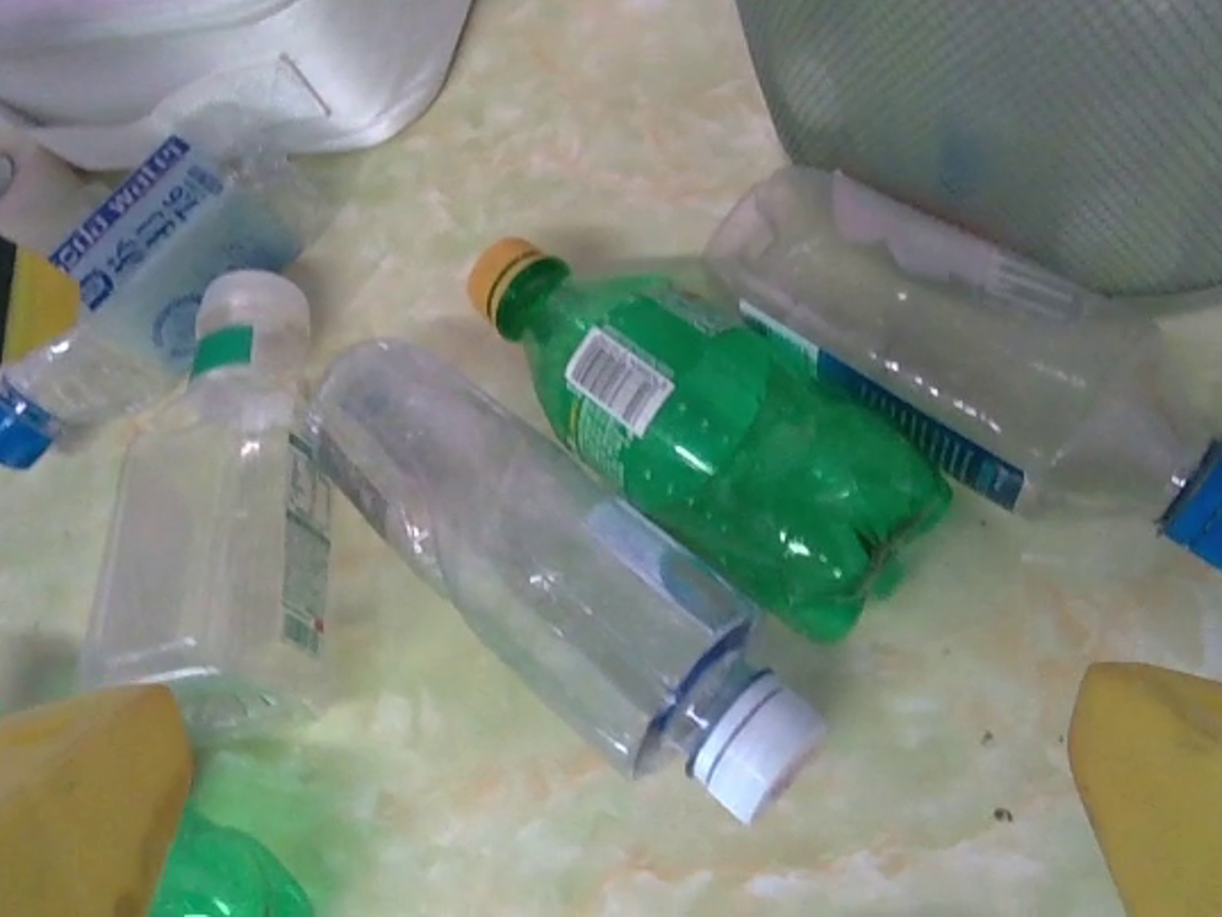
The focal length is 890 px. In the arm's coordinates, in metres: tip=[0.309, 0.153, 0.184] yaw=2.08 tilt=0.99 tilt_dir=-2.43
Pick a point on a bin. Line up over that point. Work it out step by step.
Bin: pixel (1059, 30)
Where the gripper would land: (811, 813)
Offset right in the image: about 0.079 m
Offset up in the image: about 0.131 m
Image right, in the arm's axes = (cos(yaw), sin(yaw)) = (cos(2.08), sin(2.08)) = (-0.487, 0.873)
Image up, in the arm's axes = (-sin(yaw), cos(yaw)) = (-0.873, -0.487)
Move = offset right * image right + offset up * image up = 0.079 * (-0.487, 0.873) + 0.131 * (-0.873, -0.487) = (-0.153, 0.005) m
Goal = tip + move = (0.309, 0.153) + (-0.153, 0.005) = (0.156, 0.158) m
Length of the move = sqrt((-0.153)^2 + 0.005^2) = 0.153 m
Lined up already (within 0.02 m)? 0.153 >= 0.02, so no
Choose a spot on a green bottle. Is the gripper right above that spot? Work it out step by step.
Green bottle: pixel (729, 426)
Where the gripper would land: (811, 813)
Offset right in the image: about -0.004 m
Offset up in the image: about 0.087 m
Image right, in the arm's axes = (cos(yaw), sin(yaw)) = (cos(2.08), sin(2.08)) = (-0.487, 0.873)
Image up, in the arm's axes = (-sin(yaw), cos(yaw)) = (-0.873, -0.487)
Move = offset right * image right + offset up * image up = -0.004 * (-0.487, 0.873) + 0.087 * (-0.873, -0.487) = (-0.074, -0.046) m
Goal = tip + move = (0.309, 0.153) + (-0.074, -0.046) = (0.235, 0.107) m
Length of the move = sqrt((-0.074)^2 + (-0.046)^2) = 0.087 m
Lined up (within 0.02 m)? 0.087 >= 0.02, so no
